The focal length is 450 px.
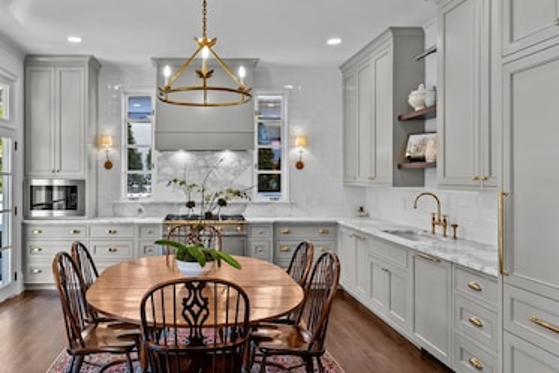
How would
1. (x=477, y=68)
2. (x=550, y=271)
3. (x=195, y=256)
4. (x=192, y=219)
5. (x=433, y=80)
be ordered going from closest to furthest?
(x=550, y=271)
(x=195, y=256)
(x=477, y=68)
(x=433, y=80)
(x=192, y=219)

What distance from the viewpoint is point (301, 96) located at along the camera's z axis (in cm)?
616

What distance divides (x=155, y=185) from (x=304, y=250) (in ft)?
9.60

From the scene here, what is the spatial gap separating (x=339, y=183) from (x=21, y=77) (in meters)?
4.21

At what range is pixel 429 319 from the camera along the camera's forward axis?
3.59 metres

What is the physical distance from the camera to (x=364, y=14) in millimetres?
4198

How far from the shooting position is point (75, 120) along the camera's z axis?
5.18 m

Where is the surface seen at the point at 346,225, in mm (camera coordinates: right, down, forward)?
(736, 441, 5359)

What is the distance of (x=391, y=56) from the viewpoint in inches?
185

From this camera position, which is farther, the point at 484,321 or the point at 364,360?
the point at 364,360

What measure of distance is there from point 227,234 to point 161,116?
5.45ft

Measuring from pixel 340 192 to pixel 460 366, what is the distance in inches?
129

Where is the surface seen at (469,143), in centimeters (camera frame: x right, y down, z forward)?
(129, -31, 337)

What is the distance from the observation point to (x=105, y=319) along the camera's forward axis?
2830 millimetres

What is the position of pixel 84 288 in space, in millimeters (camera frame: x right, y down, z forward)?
(-1265, 660, 2807)

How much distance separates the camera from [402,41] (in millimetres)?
4666

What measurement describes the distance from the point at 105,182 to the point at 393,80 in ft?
12.1

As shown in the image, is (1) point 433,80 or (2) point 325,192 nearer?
(1) point 433,80

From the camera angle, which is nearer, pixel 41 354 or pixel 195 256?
pixel 195 256

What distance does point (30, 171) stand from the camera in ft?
16.7

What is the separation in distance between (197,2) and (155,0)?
0.35 metres

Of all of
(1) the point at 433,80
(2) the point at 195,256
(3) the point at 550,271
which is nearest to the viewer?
(3) the point at 550,271

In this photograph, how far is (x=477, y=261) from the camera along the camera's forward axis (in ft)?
9.97
